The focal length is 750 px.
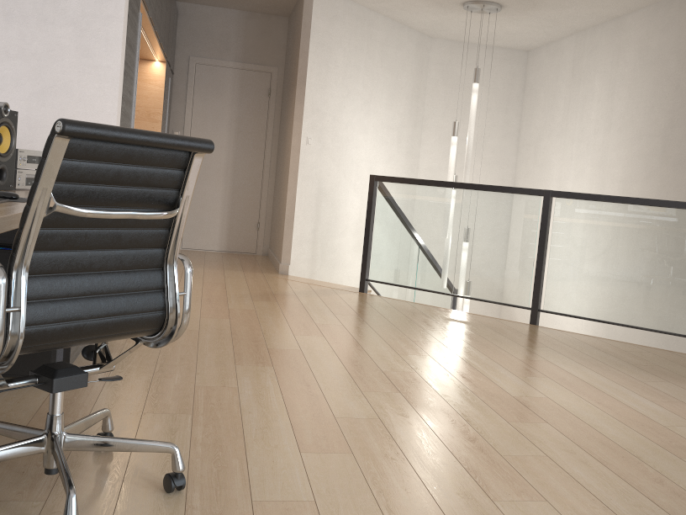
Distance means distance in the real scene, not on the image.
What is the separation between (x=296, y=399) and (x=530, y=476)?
1.05m

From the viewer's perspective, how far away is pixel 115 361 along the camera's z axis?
2.17m

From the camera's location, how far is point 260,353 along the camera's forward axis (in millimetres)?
3880

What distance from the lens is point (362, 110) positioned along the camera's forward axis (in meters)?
7.68

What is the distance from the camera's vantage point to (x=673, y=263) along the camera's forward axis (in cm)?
493

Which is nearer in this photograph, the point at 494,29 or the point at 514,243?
the point at 514,243

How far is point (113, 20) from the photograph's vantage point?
373cm

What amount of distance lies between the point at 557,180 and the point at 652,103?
69.1 inches

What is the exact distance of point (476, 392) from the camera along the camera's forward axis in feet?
11.4

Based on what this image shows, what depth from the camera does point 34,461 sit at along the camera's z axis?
2.28m

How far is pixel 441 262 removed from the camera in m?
5.93

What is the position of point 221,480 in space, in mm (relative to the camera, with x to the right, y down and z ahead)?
(-360, 660, 2253)

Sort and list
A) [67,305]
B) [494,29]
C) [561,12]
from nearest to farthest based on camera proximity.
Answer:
[67,305] < [561,12] < [494,29]

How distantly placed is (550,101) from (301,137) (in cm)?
303

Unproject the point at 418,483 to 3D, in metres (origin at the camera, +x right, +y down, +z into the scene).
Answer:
(0.24, 0.71, 2.34)

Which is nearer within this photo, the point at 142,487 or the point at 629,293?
the point at 142,487

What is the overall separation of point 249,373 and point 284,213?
3.80m

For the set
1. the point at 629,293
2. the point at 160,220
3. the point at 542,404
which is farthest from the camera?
the point at 629,293

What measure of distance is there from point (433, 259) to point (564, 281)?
1.08m

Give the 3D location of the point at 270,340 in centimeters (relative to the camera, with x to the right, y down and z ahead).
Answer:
(-40, 46, 419)

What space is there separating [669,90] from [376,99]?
9.86 feet

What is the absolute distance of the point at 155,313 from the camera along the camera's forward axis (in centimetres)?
208

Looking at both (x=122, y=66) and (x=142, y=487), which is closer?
(x=142, y=487)
